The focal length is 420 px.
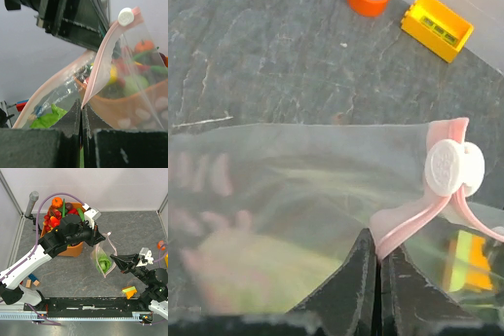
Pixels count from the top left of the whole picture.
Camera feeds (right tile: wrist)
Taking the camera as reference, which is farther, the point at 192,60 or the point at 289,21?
the point at 289,21

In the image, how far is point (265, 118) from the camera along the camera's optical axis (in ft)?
1.82

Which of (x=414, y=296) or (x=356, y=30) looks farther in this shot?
(x=356, y=30)

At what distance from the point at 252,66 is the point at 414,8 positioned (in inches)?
10.67

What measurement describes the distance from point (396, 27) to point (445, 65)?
0.10 metres

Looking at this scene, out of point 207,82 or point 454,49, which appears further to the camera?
point 454,49

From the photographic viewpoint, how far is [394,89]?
24.33 inches

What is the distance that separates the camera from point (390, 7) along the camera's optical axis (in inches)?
26.65

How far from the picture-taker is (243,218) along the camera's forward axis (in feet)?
1.54

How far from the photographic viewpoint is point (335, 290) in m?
0.09

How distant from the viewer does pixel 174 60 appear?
1.826 ft

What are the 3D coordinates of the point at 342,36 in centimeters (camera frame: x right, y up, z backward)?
(1.2, 19.4, -63.2)

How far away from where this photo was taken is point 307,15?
2.071 feet

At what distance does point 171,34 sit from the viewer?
570mm

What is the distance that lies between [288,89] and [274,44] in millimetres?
73

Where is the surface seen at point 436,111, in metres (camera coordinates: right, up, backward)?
(0.151, 0.084, -0.621)

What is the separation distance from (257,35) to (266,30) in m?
0.02
